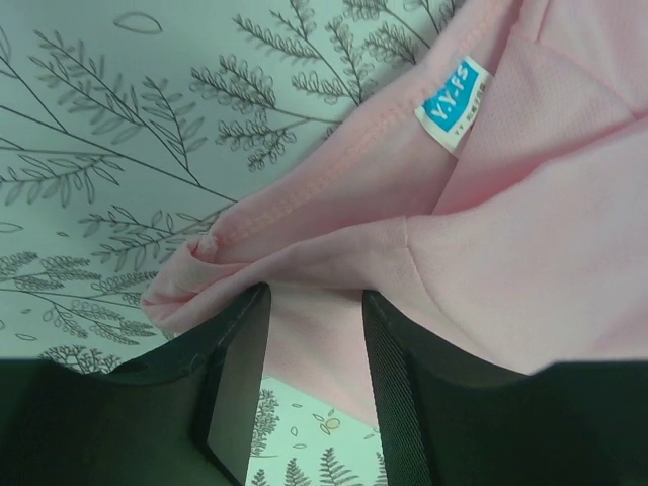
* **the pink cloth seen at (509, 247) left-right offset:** right 8 cm
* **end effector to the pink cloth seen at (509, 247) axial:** 2 cm
